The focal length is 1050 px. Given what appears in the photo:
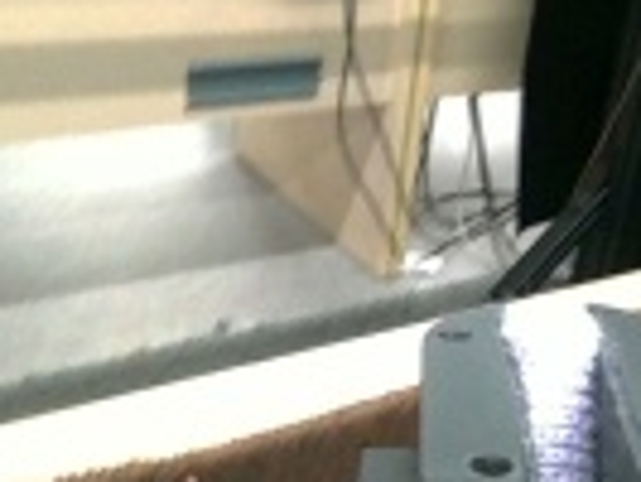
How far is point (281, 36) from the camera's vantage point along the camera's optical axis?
1.59 meters

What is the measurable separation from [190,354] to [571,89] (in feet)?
2.33

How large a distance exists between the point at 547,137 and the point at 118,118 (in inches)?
25.59

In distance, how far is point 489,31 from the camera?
1.77 metres

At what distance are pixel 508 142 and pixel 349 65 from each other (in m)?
0.44

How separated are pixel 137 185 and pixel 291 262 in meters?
0.41

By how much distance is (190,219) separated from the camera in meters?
2.02

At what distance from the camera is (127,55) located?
150.1 centimetres

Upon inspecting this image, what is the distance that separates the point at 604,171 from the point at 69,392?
0.85 m

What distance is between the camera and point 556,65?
1.59 m

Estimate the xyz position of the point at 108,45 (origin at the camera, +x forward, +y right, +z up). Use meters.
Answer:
(1.486, -0.279, 0.260)

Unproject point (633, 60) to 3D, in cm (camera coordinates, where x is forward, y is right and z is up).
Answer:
(150.0, 45.6, 26.1)

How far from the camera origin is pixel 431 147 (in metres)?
1.97

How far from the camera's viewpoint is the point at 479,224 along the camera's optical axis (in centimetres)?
200.5

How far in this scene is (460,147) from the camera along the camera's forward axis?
1.99 meters

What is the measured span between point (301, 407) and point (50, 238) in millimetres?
1504

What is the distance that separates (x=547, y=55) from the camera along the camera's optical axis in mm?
1589

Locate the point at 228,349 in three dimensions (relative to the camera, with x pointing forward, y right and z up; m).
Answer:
(1.632, -0.136, -0.169)
